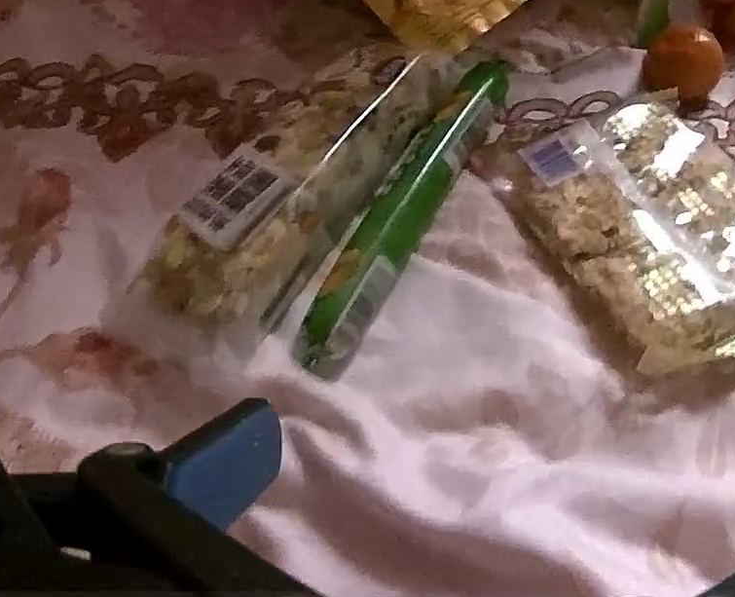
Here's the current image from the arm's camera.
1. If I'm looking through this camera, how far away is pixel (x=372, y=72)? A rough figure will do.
0.24 meters
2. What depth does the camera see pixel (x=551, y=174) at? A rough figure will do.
0.24 meters
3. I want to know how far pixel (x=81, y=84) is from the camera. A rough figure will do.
0.28 meters
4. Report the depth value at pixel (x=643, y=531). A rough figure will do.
0.18 meters
